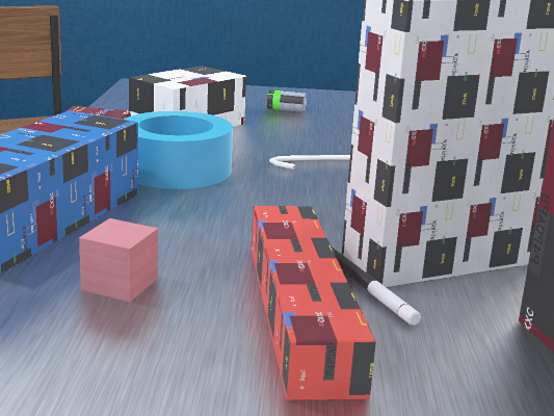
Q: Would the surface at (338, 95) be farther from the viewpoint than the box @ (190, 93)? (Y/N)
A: Y.
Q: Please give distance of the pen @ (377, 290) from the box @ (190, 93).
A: 0.423 metres.
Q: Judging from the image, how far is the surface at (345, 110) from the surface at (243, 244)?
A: 0.485 metres.
